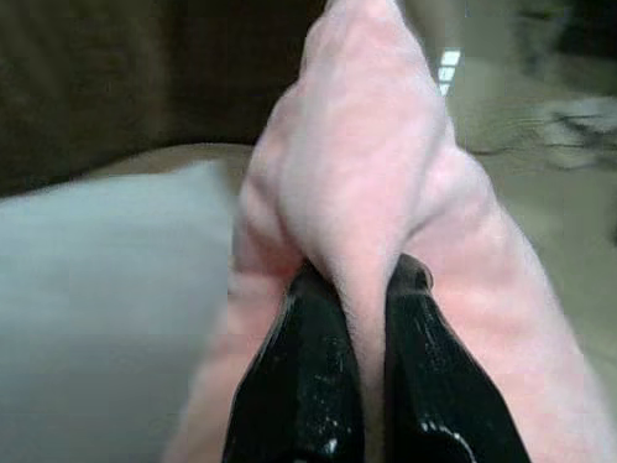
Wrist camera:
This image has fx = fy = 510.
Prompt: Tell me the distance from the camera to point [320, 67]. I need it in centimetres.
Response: Roughly 12.2 cm.

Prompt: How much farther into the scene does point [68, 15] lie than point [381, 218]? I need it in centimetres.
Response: Roughly 39.9 cm.

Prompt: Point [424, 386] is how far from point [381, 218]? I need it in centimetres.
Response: Roughly 3.3 cm.

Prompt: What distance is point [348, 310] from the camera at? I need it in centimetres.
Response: Roughly 7.5 cm.

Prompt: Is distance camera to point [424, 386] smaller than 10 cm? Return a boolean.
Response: True

